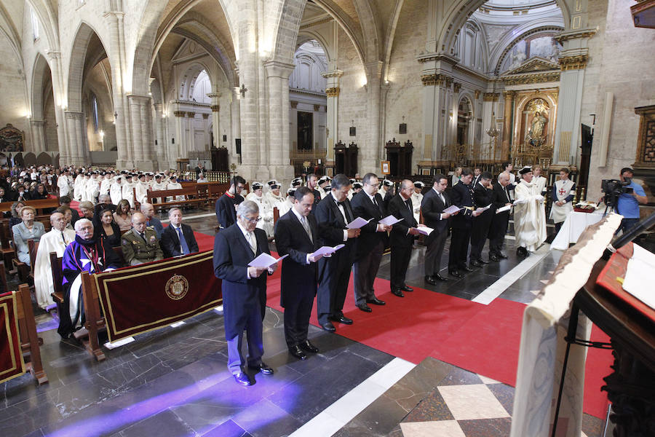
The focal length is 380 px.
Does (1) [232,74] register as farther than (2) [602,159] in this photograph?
Yes

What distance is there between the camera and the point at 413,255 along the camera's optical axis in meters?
8.38

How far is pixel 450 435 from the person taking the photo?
244 centimetres

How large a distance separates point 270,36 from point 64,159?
23203 mm

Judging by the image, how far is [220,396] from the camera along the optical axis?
3.48m

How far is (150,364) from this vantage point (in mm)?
4082

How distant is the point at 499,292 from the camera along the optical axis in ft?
20.0

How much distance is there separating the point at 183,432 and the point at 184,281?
2.29m

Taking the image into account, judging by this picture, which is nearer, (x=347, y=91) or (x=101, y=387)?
(x=101, y=387)

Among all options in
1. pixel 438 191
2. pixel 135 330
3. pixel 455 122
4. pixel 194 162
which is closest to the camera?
pixel 135 330

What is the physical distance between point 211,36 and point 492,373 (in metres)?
27.4

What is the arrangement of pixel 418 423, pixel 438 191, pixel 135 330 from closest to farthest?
pixel 418 423
pixel 135 330
pixel 438 191

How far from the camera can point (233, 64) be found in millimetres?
26500

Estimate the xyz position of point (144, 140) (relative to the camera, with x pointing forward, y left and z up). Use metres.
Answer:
(21.58, 10.42, 4.45)

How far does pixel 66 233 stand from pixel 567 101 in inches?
672

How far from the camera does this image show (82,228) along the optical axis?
4.45 metres

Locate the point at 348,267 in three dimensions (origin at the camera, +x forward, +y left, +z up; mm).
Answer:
(4938, -270, -640)

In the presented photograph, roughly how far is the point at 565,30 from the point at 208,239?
50.9 feet

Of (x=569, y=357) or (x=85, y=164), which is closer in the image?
(x=569, y=357)

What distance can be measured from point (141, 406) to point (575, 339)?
11.2ft

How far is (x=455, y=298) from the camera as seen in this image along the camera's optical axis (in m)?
5.86

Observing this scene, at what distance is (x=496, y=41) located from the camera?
2528cm

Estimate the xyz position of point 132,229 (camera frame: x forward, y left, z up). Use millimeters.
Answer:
(5305, 2725, -148)
